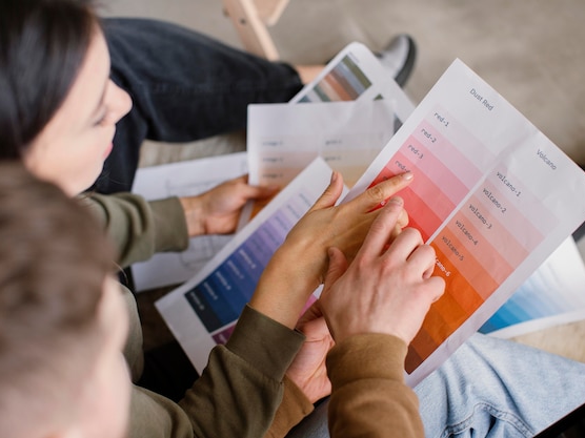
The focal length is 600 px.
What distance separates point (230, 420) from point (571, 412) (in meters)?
0.30

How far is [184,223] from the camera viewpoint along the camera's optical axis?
0.76 meters

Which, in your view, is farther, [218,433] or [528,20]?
[528,20]

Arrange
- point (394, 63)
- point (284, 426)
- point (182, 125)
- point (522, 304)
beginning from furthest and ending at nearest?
point (394, 63) → point (182, 125) → point (522, 304) → point (284, 426)

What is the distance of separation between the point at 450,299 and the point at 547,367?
183mm

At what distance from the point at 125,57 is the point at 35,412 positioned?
0.57 m

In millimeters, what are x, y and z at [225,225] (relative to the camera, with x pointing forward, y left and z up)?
(796, 89, -8)

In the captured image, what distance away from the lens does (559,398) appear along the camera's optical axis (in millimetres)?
590

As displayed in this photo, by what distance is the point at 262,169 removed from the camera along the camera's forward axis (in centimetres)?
75

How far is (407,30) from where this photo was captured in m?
1.16

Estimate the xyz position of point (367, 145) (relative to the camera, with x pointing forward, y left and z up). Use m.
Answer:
(0.73, -0.09, 0.09)

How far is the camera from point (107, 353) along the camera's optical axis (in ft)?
1.12

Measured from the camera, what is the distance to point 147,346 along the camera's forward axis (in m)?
0.79

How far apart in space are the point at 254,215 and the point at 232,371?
0.29 metres

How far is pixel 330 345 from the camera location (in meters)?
0.58

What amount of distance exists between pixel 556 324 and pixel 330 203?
1.18 feet

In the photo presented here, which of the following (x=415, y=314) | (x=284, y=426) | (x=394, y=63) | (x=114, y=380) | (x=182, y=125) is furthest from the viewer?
(x=394, y=63)

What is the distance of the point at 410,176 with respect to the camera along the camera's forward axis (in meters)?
0.53

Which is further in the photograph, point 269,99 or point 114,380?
point 269,99

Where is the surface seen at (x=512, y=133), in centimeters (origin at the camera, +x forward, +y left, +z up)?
(48, -18, 7)

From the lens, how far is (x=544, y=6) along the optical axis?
3.80 feet

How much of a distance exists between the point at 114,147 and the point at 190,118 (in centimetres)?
13

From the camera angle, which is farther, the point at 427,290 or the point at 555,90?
the point at 555,90
